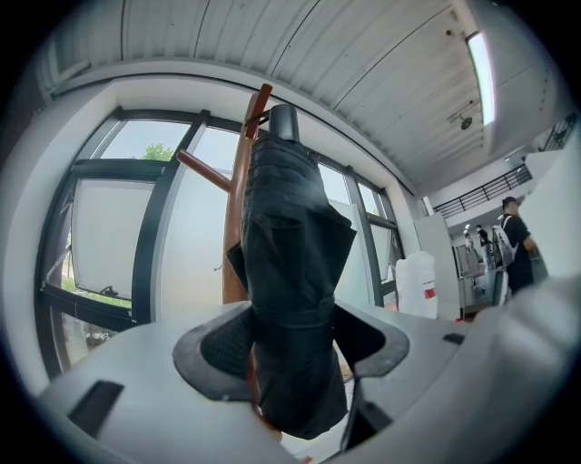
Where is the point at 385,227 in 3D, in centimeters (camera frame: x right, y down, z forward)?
(130.8, -4.6, 169.8)

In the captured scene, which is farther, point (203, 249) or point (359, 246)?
point (359, 246)

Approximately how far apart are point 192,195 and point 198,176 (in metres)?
0.150

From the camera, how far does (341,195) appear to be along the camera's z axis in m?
1.491

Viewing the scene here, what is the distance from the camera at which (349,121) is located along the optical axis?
1.228 meters

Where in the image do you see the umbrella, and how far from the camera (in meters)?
[291,271], 0.076 meters

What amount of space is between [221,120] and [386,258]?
2.462m

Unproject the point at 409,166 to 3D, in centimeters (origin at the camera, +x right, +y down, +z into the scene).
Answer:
(210.5, -116.3, 185.3)

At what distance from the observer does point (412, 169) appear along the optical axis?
1.901 metres

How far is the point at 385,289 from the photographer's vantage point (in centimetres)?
121.3

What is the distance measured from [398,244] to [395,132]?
5.120ft

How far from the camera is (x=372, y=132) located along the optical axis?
1.369 m

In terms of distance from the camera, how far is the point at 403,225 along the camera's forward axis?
66.78 inches

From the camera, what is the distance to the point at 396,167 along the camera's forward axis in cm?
172.5

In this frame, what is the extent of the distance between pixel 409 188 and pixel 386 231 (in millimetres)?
1411

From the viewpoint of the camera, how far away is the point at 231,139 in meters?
0.998

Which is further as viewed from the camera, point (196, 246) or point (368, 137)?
point (368, 137)

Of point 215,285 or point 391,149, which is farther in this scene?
point 391,149
